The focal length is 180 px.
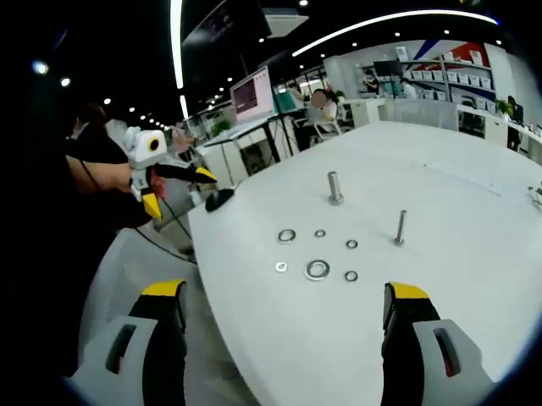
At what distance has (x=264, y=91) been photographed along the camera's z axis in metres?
0.66

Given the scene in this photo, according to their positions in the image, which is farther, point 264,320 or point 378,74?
point 378,74

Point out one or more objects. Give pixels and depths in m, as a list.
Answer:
- washers [318, 269]: 0.234 m

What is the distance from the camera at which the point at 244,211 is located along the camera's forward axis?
425mm

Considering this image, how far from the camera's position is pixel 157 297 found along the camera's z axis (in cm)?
7.4

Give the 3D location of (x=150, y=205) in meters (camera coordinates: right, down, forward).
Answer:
(-0.191, -0.002, 0.220)

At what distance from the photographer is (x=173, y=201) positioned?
1275 mm

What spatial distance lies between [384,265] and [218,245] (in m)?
0.30

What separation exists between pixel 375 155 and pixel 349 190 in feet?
0.76

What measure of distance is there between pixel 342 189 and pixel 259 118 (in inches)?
21.22

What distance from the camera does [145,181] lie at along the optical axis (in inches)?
9.55

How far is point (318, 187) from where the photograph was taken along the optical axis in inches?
16.64

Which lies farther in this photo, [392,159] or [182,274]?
[392,159]

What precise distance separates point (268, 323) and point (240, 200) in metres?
0.35

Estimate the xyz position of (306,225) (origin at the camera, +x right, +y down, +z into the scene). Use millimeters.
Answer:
(51, 33, 319)

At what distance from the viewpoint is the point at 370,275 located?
0.646ft

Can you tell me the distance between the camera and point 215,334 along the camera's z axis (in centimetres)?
18.3

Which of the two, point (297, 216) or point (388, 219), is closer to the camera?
point (388, 219)
